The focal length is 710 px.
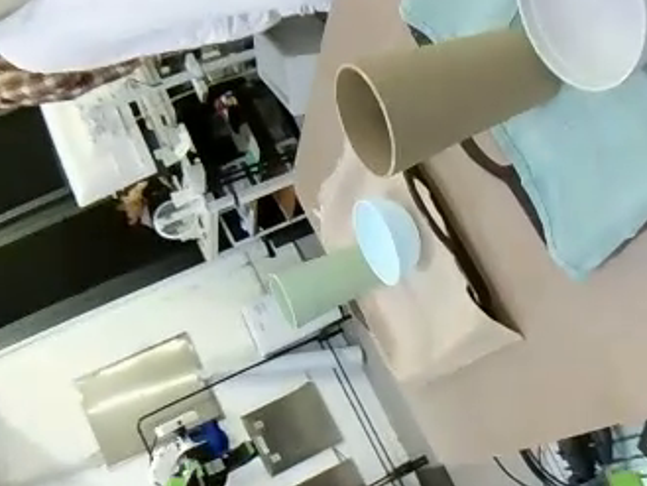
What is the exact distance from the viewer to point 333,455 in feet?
14.141

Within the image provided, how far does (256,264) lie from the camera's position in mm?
4753

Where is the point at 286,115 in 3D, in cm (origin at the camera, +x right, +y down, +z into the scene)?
(-18.7, -62.7, 347.7)

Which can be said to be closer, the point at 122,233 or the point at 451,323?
the point at 451,323

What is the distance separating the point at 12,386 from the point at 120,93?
2.057m

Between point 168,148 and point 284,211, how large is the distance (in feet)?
2.519

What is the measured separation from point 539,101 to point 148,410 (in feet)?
13.460

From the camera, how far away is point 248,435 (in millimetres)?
4272

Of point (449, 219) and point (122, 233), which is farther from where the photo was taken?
point (122, 233)

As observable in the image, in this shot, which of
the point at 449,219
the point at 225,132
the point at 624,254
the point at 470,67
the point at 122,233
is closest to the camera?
the point at 470,67

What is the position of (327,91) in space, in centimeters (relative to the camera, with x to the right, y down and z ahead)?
(0.4, -21.3, 99.2)

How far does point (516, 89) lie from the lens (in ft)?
1.668

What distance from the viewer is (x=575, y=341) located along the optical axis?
26.18 inches

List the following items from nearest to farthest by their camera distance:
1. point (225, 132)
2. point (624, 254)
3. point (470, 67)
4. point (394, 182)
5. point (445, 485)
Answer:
point (470, 67)
point (624, 254)
point (394, 182)
point (225, 132)
point (445, 485)

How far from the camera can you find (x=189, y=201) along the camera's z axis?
341.8cm

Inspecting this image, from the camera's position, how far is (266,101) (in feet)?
11.395

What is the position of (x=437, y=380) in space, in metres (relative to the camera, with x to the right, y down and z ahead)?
(0.169, 0.205, 1.042)

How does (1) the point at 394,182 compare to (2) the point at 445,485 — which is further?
(2) the point at 445,485

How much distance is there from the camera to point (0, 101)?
2.433 meters

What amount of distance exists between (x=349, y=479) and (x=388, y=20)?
3898mm

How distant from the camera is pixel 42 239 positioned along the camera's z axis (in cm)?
463.6

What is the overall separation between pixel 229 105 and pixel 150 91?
1.380ft

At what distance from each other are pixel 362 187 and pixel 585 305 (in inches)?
17.12
